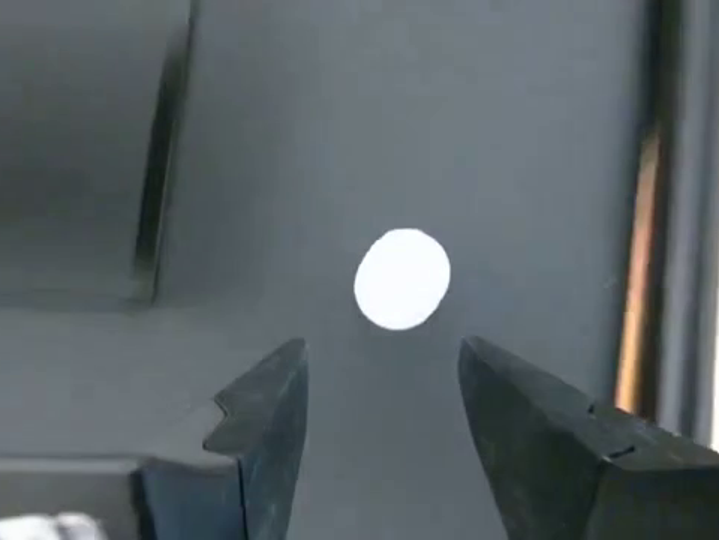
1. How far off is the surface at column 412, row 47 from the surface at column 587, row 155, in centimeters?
Around 9.3 centimeters.
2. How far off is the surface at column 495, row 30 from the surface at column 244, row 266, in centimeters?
Around 15.9 centimeters.
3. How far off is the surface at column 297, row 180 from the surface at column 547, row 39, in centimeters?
Around 13.1 centimeters.
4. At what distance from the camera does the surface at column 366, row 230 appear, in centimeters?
Around 22.1 centimeters.
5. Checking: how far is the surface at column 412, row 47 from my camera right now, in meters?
Around 0.229 meters.
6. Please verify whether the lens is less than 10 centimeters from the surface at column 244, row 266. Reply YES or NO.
NO.
